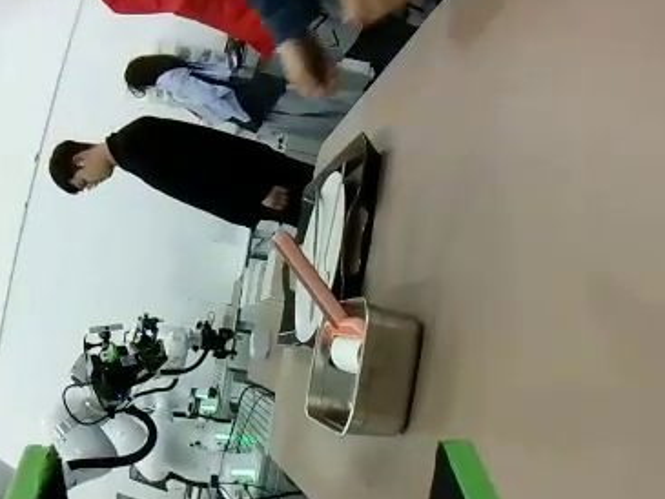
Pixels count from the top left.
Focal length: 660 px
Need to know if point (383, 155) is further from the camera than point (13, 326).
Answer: No
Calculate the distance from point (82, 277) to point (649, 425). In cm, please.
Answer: 465.0cm
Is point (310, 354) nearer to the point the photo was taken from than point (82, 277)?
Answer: Yes
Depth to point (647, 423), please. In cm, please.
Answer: 28.5cm
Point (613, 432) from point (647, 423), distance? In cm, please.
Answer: 2.6cm
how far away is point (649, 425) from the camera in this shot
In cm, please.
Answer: 28.3cm
